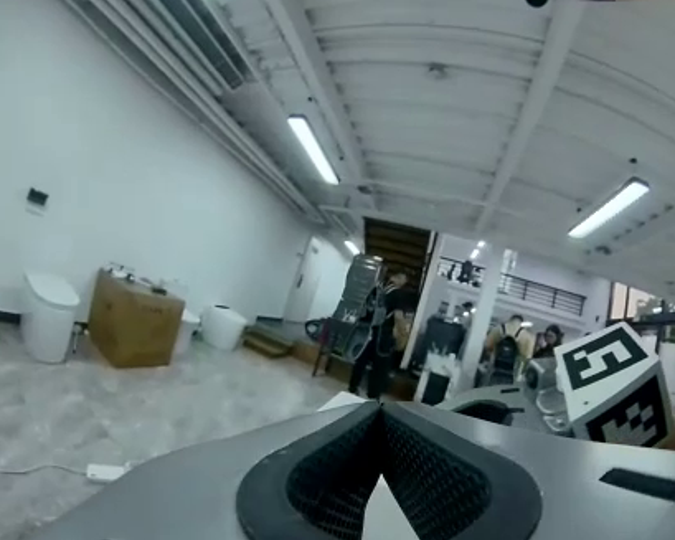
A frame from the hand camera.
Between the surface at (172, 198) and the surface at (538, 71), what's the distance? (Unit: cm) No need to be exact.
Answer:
348 centimetres
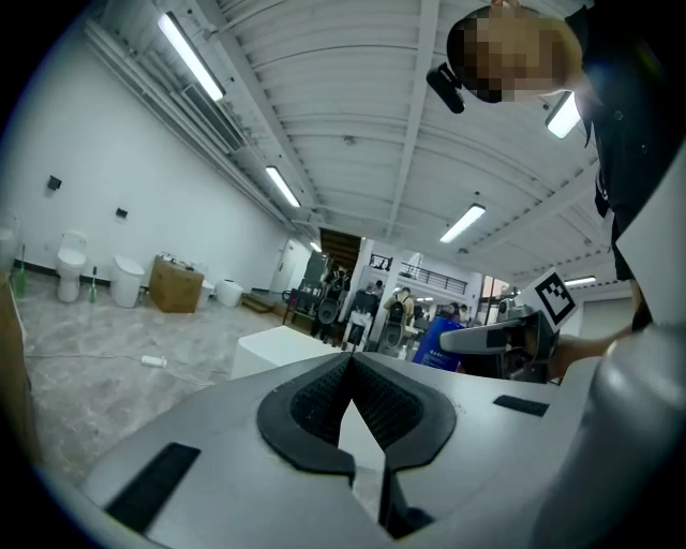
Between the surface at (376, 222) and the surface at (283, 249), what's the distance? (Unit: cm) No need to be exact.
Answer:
325 centimetres
